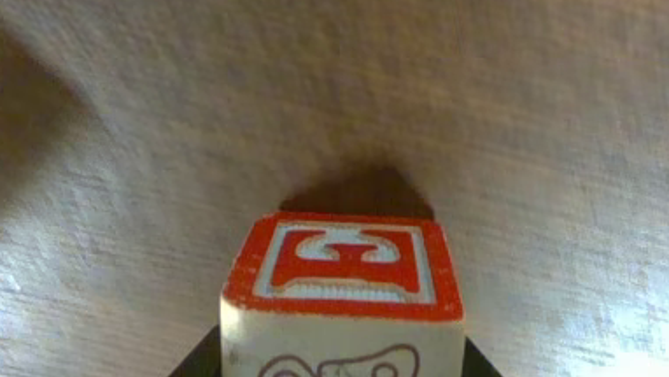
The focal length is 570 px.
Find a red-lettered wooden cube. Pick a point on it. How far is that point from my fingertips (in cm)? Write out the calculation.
Where the fingertips would meet: pixel (333, 356), depth ≈ 9.5 cm
Red-lettered wooden cube: pixel (342, 309), depth ≈ 6.9 cm
Forward = object depth - fingertip depth = 6.9 - 9.5 = -2.6 cm
Right of the fingertips ≈ 0.1 cm
Down from the fingertips ≈ -1.5 cm
Distance = sqrt(forward^2 + right^2 + down^2) = sqrt((-2.6)^2 + 0.1^2 + (-1.5)^2) = 3.0 cm
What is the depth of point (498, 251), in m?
0.093
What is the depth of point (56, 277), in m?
0.103
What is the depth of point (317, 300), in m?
0.070
